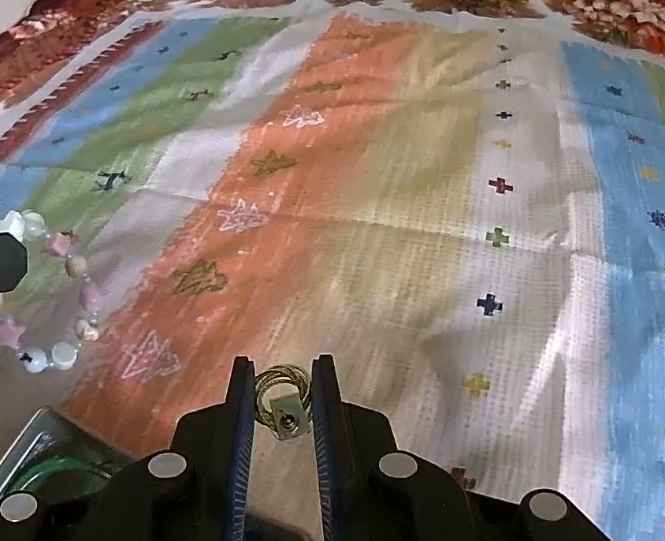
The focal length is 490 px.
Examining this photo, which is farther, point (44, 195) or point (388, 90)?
point (388, 90)

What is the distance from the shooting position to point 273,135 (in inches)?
17.06

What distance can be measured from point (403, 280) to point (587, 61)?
43.5 cm

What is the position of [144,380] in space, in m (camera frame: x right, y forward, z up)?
(-0.112, 0.271, -0.067)

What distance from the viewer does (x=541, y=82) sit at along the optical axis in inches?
18.56

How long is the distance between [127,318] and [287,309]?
108mm

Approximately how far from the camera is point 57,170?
428 mm

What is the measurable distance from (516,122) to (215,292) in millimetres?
311

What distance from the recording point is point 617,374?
249 mm

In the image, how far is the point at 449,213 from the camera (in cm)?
34.4

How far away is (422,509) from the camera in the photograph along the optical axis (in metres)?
0.070

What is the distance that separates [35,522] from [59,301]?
0.296 meters

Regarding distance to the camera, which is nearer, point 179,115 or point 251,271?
point 251,271

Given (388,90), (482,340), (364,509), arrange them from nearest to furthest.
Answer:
1. (364,509)
2. (482,340)
3. (388,90)

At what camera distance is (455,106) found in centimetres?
44.6

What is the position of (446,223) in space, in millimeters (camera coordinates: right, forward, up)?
(81, 338, 33)

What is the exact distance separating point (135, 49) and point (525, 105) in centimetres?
55.0

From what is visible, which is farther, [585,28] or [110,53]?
[110,53]

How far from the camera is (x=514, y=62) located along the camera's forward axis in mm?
504

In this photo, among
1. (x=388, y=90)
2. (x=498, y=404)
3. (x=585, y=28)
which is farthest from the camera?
(x=585, y=28)

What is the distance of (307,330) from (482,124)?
0.265m

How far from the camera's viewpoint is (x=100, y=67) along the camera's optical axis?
0.601 m

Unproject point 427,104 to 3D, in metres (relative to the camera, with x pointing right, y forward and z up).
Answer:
(0.095, 0.450, 0.161)
